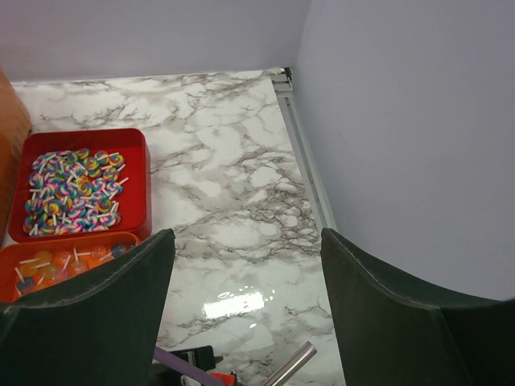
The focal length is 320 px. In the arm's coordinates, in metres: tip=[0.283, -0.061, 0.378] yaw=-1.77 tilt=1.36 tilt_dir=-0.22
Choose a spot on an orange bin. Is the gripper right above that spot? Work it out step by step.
Orange bin: at (14, 253)
Going straight down, the gripper lands at: (226, 323)
Error right in the picture: about -0.299 m
Error up in the picture: about 0.081 m
Picture right, in the arm's axes = (cos(yaw), sin(yaw)) = (cos(-1.77), sin(-1.77)) = (-0.198, -0.980)
Picture up, in the arm's axes = (-sin(yaw), cos(yaw)) = (0.980, -0.198)
Move = error right * picture right + error up * picture up = -0.299 * (-0.198, -0.980) + 0.081 * (0.980, -0.198) = (0.139, 0.277) m
New position = tip + move = (0.283, -0.061) + (0.139, 0.277) = (0.422, 0.216) m
Length of the move = sqrt(0.139^2 + 0.277^2) = 0.310 m
Lined up (within 0.02 m)? 0.310 >= 0.02, so no
